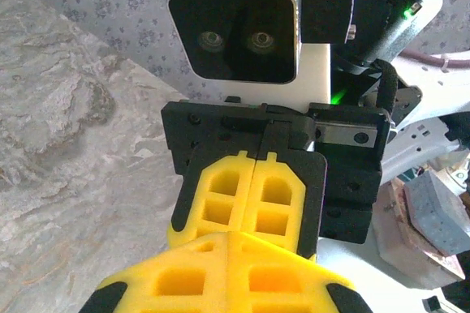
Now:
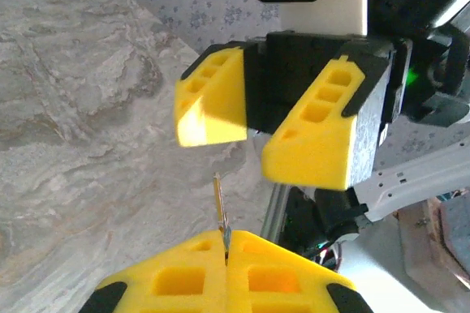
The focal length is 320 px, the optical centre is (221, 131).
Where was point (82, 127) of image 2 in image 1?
[31, 168]
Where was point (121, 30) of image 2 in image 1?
[65, 59]
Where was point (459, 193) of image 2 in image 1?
[422, 170]
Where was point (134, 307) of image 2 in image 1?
on the gripper
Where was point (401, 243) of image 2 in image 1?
[373, 229]
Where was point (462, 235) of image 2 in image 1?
[425, 213]
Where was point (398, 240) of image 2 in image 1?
[371, 226]
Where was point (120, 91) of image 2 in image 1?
[70, 123]
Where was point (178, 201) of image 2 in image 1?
[143, 227]
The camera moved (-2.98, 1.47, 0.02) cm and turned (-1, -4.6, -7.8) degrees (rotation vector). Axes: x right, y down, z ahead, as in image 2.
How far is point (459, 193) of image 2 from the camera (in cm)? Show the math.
In image 1: (422, 170)
Lens distortion: small
Without the rotation = (422, 170) rotated by (1, 4.6, 7.8) degrees = (452, 196)
Shift in x = 452 - 459 = -7 px, too small to triangulate
Depth ≈ 81.1 cm
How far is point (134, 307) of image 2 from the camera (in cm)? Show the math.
In image 1: it moves with the camera, so can't triangulate
Depth ≈ 5.7 cm
